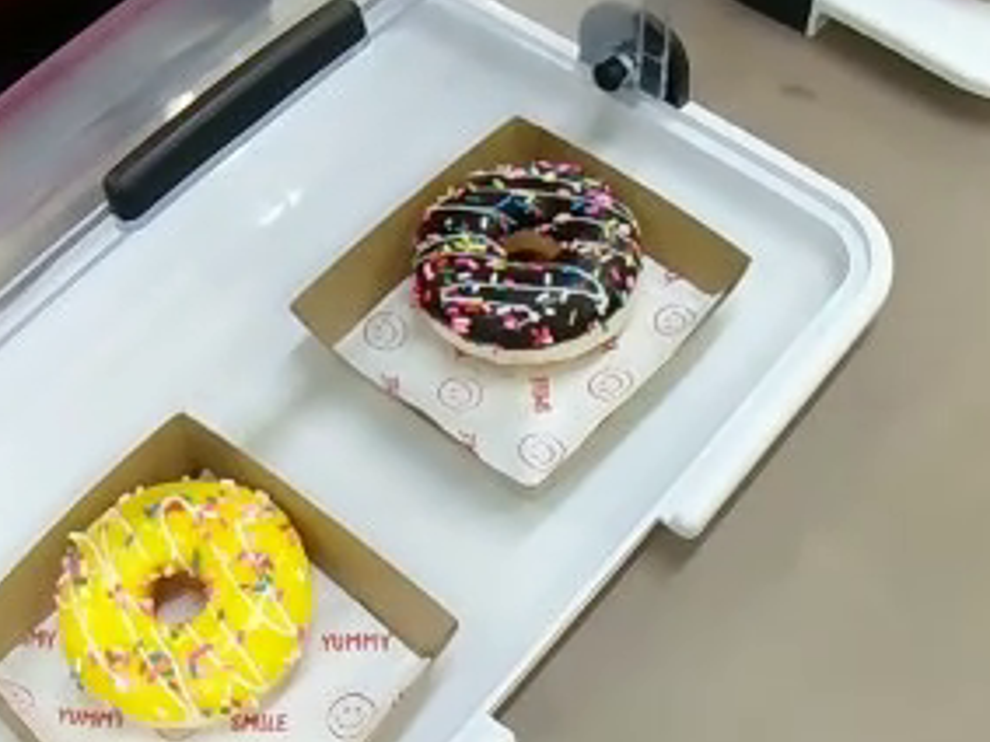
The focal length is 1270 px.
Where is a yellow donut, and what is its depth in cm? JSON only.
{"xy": [176, 673], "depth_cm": 42.6}
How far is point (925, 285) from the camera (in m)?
0.54
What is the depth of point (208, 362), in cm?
52.1
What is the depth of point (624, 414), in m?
0.51
